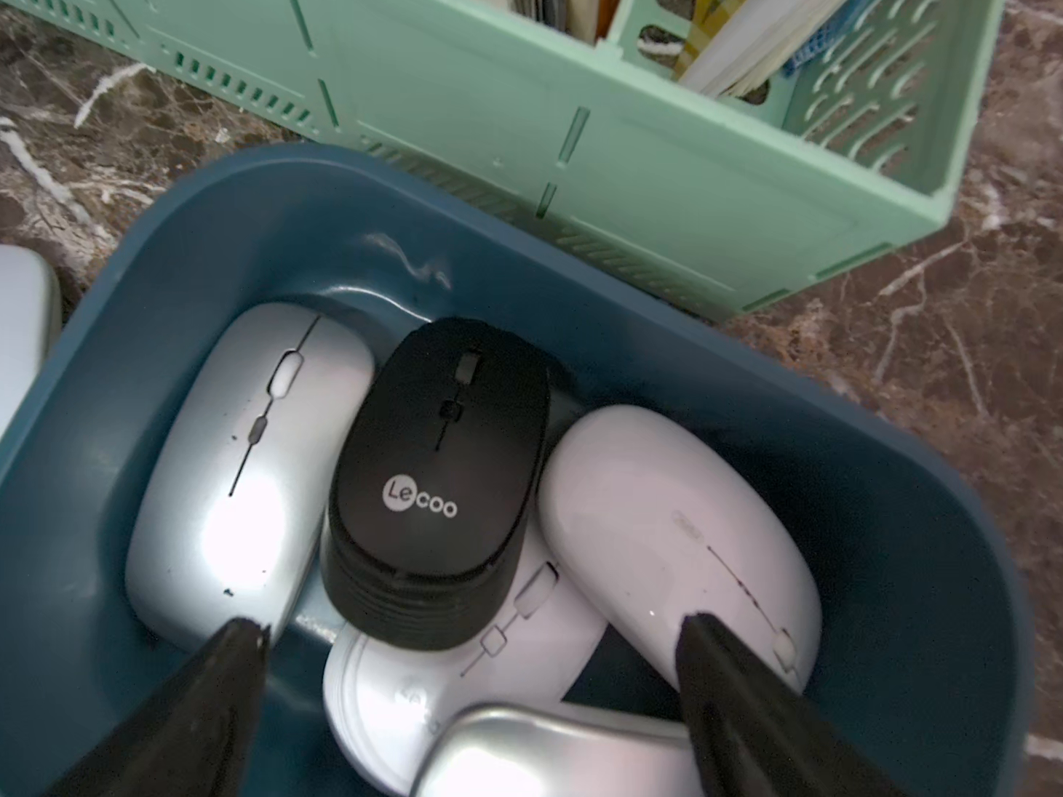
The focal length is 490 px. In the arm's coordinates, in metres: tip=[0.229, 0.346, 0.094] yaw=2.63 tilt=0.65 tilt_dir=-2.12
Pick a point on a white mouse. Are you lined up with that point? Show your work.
White mouse: pixel (666, 537)
Going straight down, the gripper lands at: (464, 603)
Gap right in the image: about 0.058 m
Gap up in the image: about 0.014 m
Image right, in the arm's axes = (cos(yaw), sin(yaw)) = (cos(2.63), sin(2.63)) = (-0.872, 0.490)
Image up, in the arm's axes = (-sin(yaw), cos(yaw)) = (-0.490, -0.872)
Move = gap right * image right + gap up * image up = 0.058 * (-0.872, 0.490) + 0.014 * (-0.490, -0.872) = (-0.057, 0.016) m
New position = tip + move = (0.229, 0.346) + (-0.057, 0.016) = (0.172, 0.362) m
Length of the move = sqrt((-0.057)^2 + 0.016^2) = 0.059 m
Lined up (within 0.02 m)? 0.059 >= 0.02, so no
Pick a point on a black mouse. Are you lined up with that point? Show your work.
Black mouse: pixel (443, 446)
Going straight down, the gripper lands at: (464, 603)
Gap right in the image: about -0.006 m
Gap up in the image: about 0.038 m
Image right, in the arm's axes = (cos(yaw), sin(yaw)) = (cos(2.63), sin(2.63)) = (-0.872, 0.490)
Image up, in the arm's axes = (-sin(yaw), cos(yaw)) = (-0.490, -0.872)
Move = gap right * image right + gap up * image up = -0.006 * (-0.872, 0.490) + 0.038 * (-0.490, -0.872) = (-0.013, -0.036) m
New position = tip + move = (0.229, 0.346) + (-0.013, -0.036) = (0.216, 0.310) m
Length of the move = sqrt((-0.013)^2 + (-0.036)^2) = 0.038 m
Lined up (within 0.02 m)? 0.038 >= 0.02, so no
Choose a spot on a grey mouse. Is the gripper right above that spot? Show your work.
Grey mouse: pixel (230, 519)
Going straight down, the gripper lands at: (464, 603)
Gap right in the image: about -0.072 m
Gap up in the image: about 0.017 m
Image right, in the arm's axes = (cos(yaw), sin(yaw)) = (cos(2.63), sin(2.63)) = (-0.872, 0.490)
Image up, in the arm's axes = (-sin(yaw), cos(yaw)) = (-0.490, -0.872)
Move = gap right * image right + gap up * image up = -0.072 * (-0.872, 0.490) + 0.017 * (-0.490, -0.872) = (0.054, -0.050) m
New position = tip + move = (0.229, 0.346) + (0.054, -0.050) = (0.283, 0.296) m
Length of the move = sqrt(0.054^2 + (-0.050)^2) = 0.074 m
Lined up (within 0.02 m)? 0.074 >= 0.02, so no
